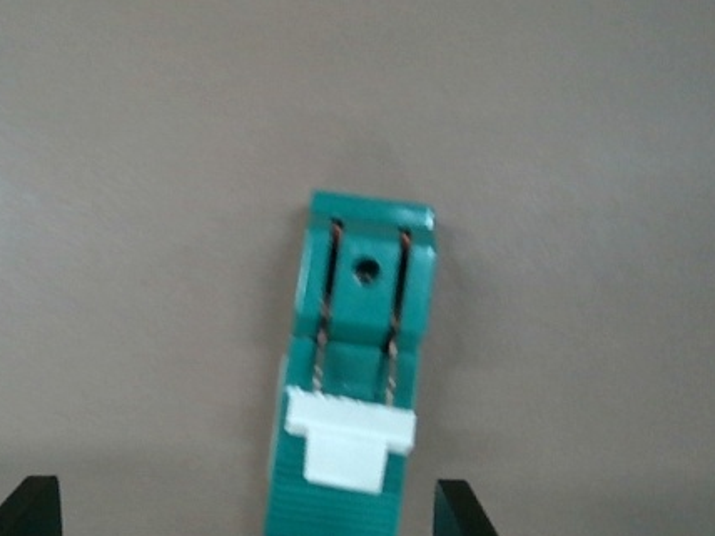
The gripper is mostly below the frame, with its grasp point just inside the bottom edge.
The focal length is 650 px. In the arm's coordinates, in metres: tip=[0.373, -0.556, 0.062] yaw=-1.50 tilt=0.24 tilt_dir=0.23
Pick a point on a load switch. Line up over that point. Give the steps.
Load switch: pixel (353, 401)
Going straight down, the gripper lands at: (262, 485)
Offset right in the picture ≈ 0.030 m
Offset up in the picture ≈ 0.027 m
Picture right, in the arm's axes = (cos(yaw), sin(yaw)) = (cos(-1.50), sin(-1.50)) = (0.071, -0.997)
Picture up, in the arm's axes = (-sin(yaw), cos(yaw)) = (0.997, 0.071)
Move = offset right × picture right + offset up × picture up = 0.030 × (0.071, -0.997) + 0.027 × (0.997, 0.071) = (0.029, -0.028) m
New position = tip + move = (0.373, -0.556) + (0.029, -0.028) = (0.402, -0.584) m
Distance to move = √(0.029² + (-0.028)²) = 0.040 m
Lined up before moving (within 0.02 m)? 0.040 ≥ 0.02, so no
